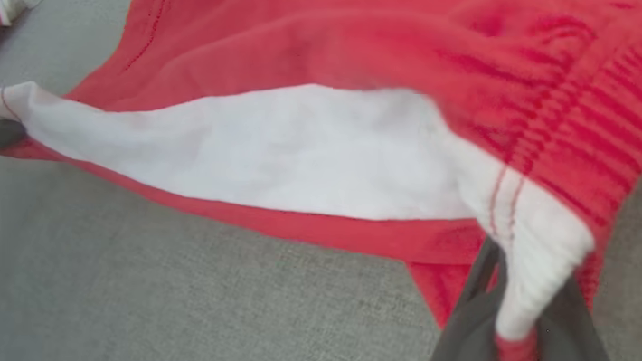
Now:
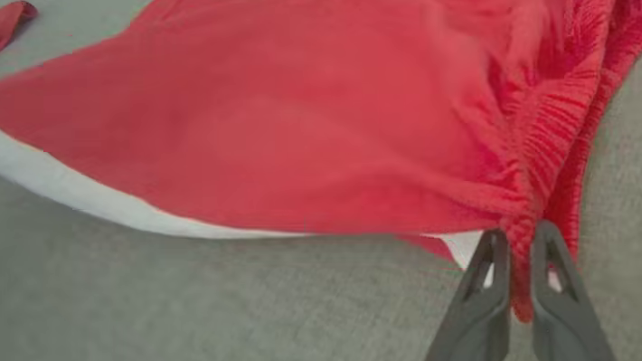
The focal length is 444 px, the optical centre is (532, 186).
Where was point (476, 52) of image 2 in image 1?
out of view
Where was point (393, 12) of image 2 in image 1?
out of view
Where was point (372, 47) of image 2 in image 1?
out of view
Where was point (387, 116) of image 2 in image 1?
out of view
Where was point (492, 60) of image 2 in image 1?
out of view
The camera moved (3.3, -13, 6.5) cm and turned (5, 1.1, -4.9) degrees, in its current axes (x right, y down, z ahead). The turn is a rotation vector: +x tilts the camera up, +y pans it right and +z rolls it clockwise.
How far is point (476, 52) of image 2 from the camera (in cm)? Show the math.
In image 1: out of view, so can't triangulate
Estimated depth ~ 17.8 cm
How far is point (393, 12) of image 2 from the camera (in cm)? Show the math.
In image 1: out of view, so can't triangulate
Estimated depth ~ 20.5 cm
